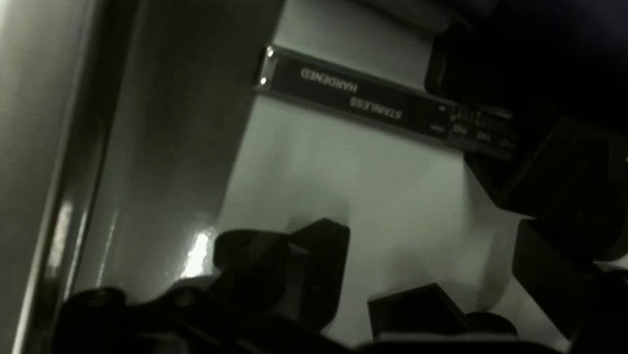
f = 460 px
In this photo, does the spot at pixel (375, 312) lie less than 40 cm from the point the shot was taken from? yes
Estimate depth: the spot at pixel (162, 218). 16.1 cm
Give a pixel on the black caliper, and its distance along the optical axis in cm. If it isn't there, say 'skip'. (342, 90), 15.3 cm
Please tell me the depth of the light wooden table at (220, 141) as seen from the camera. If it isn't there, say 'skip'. skip
